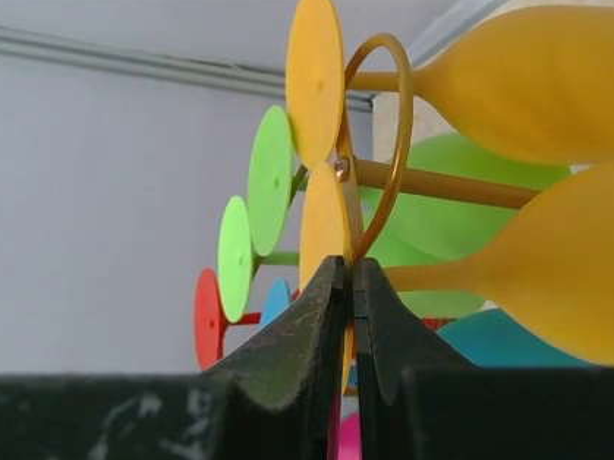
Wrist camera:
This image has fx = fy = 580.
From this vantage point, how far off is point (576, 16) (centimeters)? Around 24.5 cm.
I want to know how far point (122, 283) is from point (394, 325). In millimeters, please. Around 827 mm.
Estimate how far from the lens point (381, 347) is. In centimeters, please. Around 8.6 cm.
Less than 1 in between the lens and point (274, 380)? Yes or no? No.
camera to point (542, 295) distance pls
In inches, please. Around 6.5 in.
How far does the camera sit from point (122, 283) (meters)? Around 0.871 m.
